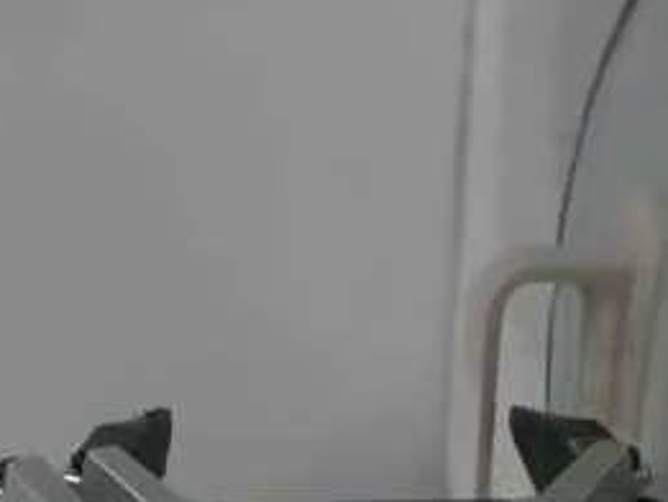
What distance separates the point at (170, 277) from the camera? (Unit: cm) The z-distance from the camera to the point at (170, 277) is 64.8 cm.
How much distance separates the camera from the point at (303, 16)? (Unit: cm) The point at (303, 16) appears at a camera distance of 61.0 cm.
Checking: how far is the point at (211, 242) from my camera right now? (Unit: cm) Along the camera's viewing axis, the point at (211, 242) is 64.3 cm out.
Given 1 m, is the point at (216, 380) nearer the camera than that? yes
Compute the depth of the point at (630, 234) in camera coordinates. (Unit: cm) The range from the camera to the point at (630, 234) is 30.6 cm.
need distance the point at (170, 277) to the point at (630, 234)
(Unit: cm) The point at (630, 234) lies at a distance from the point at (170, 277) of about 41.5 cm.
